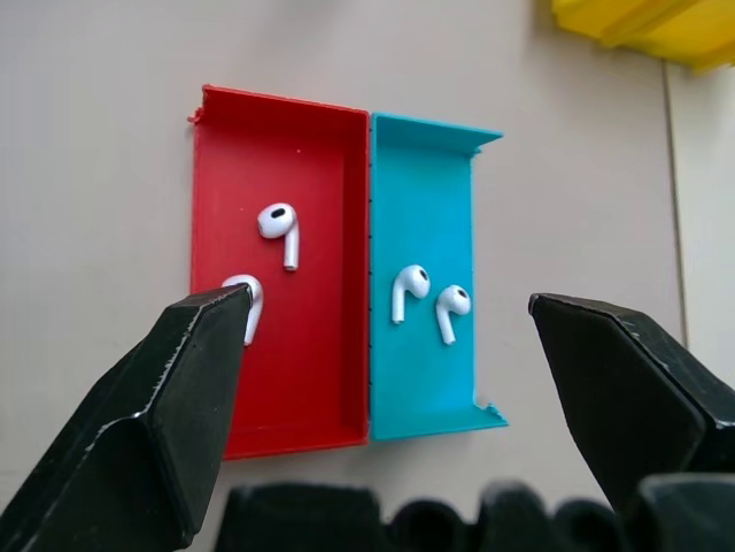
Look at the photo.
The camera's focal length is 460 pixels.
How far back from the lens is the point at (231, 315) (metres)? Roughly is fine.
about 0.09 m

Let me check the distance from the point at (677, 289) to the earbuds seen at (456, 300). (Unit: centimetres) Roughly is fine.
about 19 cm

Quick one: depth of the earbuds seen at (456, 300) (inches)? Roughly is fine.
about 9 in

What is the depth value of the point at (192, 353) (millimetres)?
about 69 mm

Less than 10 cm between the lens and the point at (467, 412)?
no

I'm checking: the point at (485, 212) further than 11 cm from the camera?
yes

